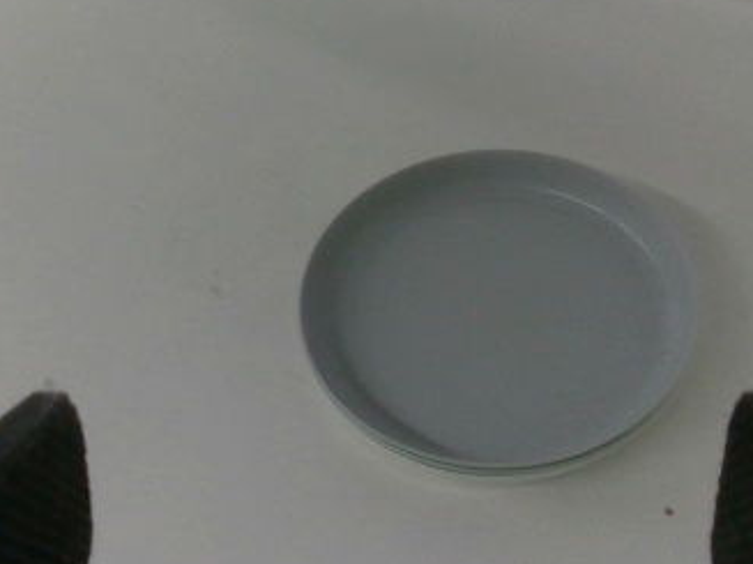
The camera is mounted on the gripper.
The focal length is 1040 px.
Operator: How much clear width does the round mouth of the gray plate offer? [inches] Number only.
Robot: 7.0
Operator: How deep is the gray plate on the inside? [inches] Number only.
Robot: 0.6
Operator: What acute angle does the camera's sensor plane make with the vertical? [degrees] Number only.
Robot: 51
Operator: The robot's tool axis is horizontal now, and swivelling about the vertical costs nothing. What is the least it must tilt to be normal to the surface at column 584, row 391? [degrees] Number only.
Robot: 90
